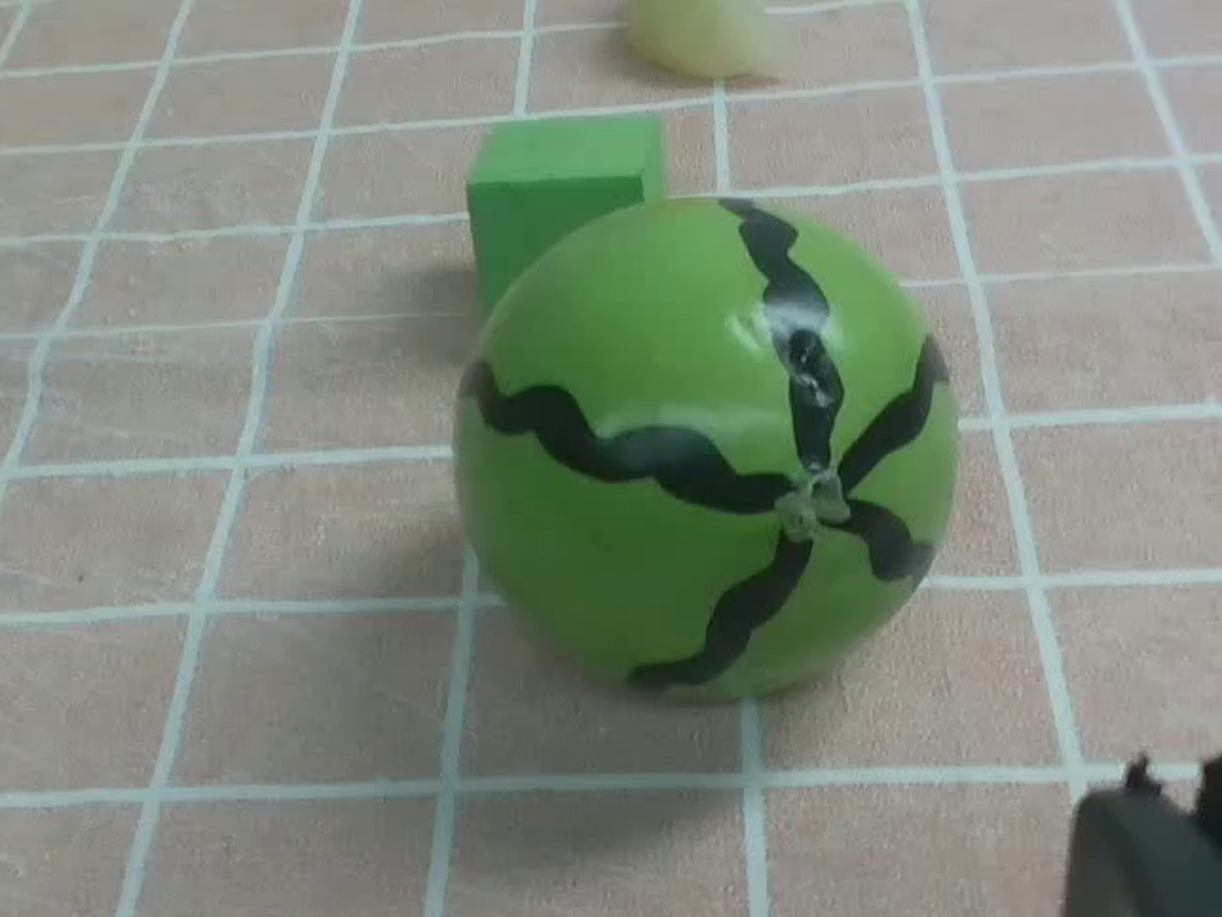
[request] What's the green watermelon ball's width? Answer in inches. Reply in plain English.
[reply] Somewhere near 3 inches.
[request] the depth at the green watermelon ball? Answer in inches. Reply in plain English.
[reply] The camera is 9 inches from the green watermelon ball.
